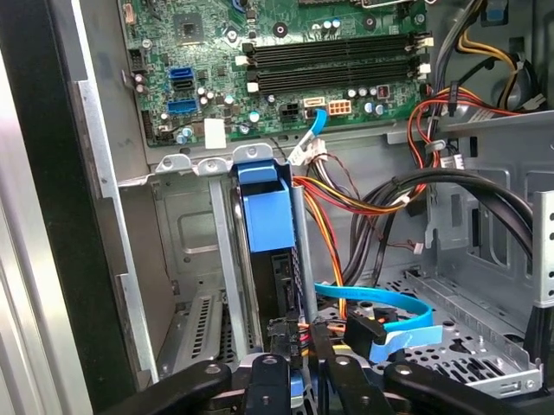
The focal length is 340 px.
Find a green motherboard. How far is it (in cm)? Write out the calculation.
Pixel: (185, 43)
Edge pixels: (132, 73), (418, 73)
Apparent size = 418 − 132 = 286 px
Actual size ≈ 23.6 cm
Depth = focal length × actual size / apparent size = 340 × 23.6 / 286 = 28.1 cm
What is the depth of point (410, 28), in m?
0.294
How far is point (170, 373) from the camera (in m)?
0.201
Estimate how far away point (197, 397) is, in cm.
9.5
